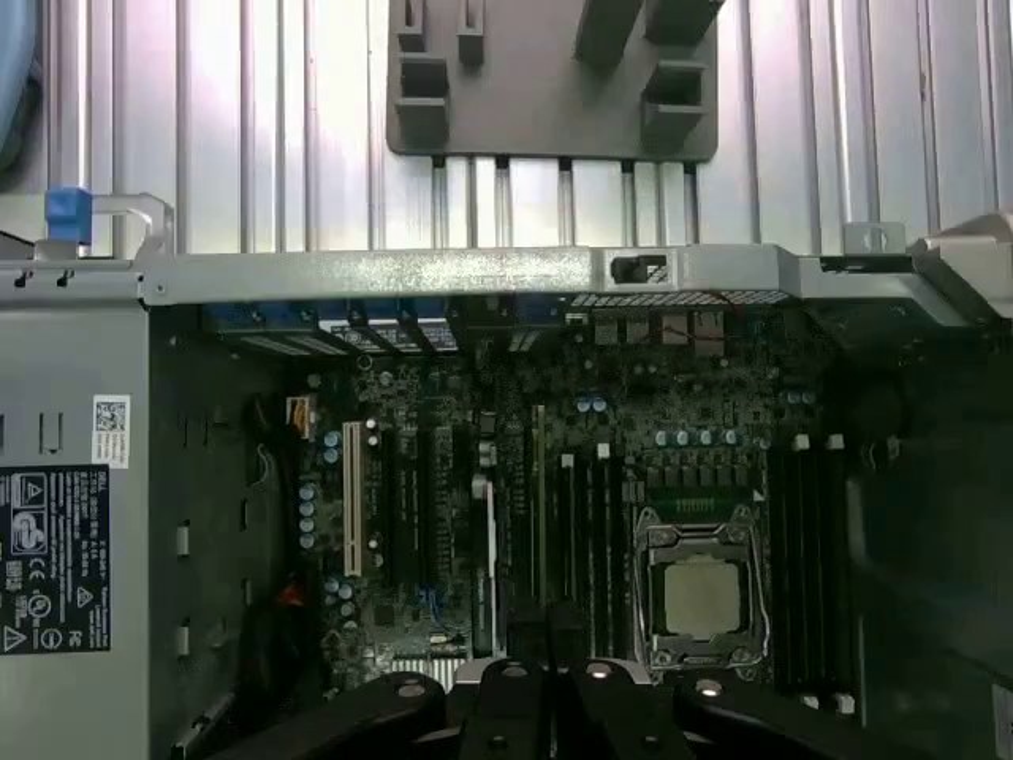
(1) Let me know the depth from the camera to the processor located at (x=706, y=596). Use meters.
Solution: 0.358 meters
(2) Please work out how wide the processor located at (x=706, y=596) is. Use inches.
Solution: 1.7 inches
